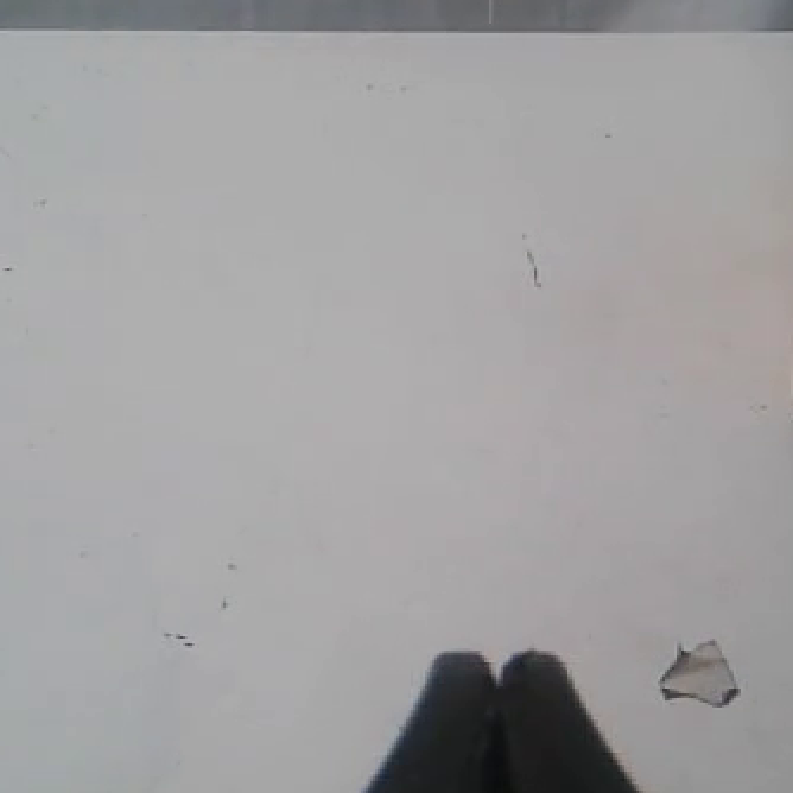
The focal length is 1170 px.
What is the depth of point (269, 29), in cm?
73.3
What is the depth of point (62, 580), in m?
0.338
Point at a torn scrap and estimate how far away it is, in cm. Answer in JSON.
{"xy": [699, 675], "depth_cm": 32.5}
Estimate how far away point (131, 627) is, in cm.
32.5
